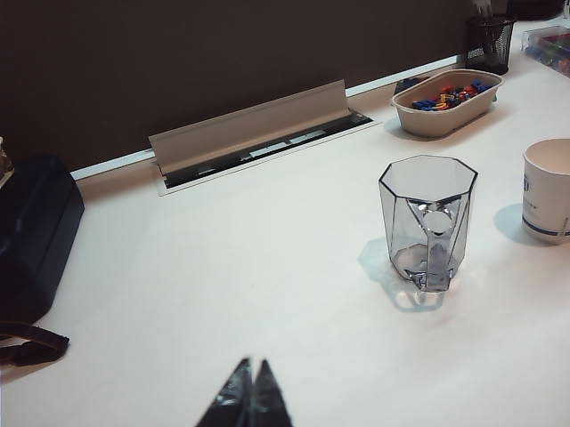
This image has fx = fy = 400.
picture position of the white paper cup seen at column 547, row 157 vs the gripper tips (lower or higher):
higher
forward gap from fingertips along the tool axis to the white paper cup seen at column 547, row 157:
13 inches
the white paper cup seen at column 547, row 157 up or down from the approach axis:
down
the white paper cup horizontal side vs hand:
right
